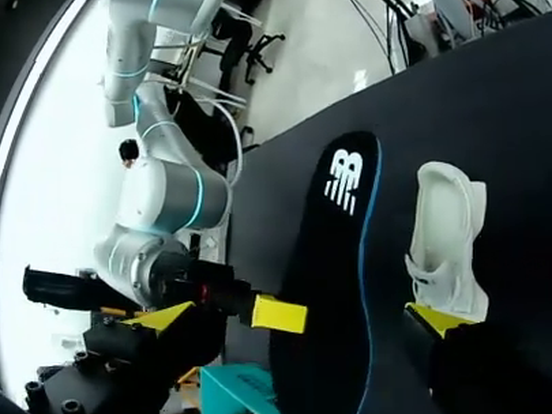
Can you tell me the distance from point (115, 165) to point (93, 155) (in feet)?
0.916

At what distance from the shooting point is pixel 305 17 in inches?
98.36

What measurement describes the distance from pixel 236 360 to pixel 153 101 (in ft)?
2.547

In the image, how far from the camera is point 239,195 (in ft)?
3.284

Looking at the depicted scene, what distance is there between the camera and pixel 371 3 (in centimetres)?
175.9

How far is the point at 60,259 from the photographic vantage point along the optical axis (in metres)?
2.296

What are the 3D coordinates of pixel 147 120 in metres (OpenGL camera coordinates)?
(-0.281, 0.183, -0.561)

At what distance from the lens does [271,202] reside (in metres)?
0.820

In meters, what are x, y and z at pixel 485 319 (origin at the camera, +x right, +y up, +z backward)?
(0.293, -0.165, -0.307)

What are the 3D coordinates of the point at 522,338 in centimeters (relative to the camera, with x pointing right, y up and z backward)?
(32.7, -18.4, -25.0)

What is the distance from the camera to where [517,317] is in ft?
0.875

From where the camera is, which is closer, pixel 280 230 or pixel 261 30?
pixel 280 230

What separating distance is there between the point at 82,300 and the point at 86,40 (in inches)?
117.51

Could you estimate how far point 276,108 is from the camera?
252.4cm

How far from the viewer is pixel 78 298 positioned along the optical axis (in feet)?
5.693

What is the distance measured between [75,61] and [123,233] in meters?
3.511

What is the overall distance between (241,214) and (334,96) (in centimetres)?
134.0

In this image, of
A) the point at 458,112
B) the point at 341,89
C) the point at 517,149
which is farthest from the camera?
the point at 341,89

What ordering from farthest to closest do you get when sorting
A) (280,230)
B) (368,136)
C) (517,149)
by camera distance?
(280,230) > (517,149) > (368,136)

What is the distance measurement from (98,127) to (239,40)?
71.23 inches

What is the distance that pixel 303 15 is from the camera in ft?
8.381

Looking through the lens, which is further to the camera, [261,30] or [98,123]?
[261,30]

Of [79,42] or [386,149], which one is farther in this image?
[79,42]
